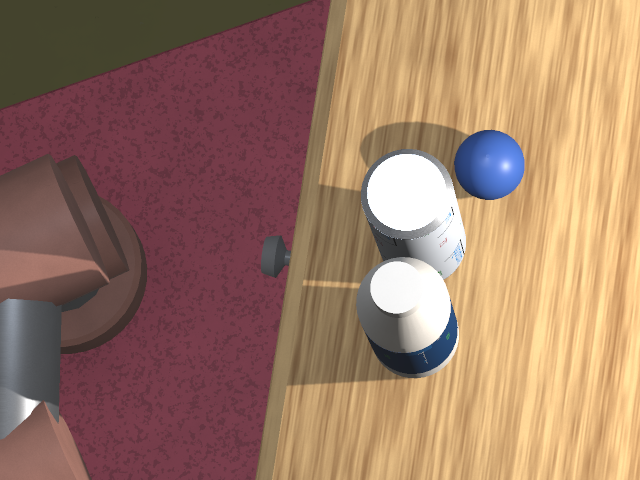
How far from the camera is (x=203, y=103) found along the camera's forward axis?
2239 mm

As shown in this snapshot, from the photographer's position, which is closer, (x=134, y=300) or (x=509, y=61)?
(x=509, y=61)

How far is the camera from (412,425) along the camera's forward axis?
182.0 cm

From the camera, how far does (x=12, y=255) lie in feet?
6.016

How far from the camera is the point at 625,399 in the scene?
1810 mm

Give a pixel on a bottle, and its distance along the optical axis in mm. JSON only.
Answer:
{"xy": [408, 317], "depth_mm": 1712}

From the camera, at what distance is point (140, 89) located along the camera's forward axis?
7.370 feet

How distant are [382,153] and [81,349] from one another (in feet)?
1.369

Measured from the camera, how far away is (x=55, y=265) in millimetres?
1838

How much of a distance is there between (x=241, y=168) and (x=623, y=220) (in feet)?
1.514

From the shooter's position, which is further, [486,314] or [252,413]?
[252,413]

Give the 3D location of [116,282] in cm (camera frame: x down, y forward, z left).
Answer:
(3.1, 217.9, 14.7)

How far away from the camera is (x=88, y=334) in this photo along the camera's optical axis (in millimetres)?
2173

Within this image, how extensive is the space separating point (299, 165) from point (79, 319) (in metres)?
0.199

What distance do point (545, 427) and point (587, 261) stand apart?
10.5 centimetres

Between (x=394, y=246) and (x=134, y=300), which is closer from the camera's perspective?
(x=394, y=246)

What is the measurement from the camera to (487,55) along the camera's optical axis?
1.867m

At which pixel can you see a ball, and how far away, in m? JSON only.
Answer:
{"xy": [489, 164], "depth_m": 1.807}

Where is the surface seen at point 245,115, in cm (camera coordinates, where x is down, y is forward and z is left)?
(-9.2, 223.3, 5.5)
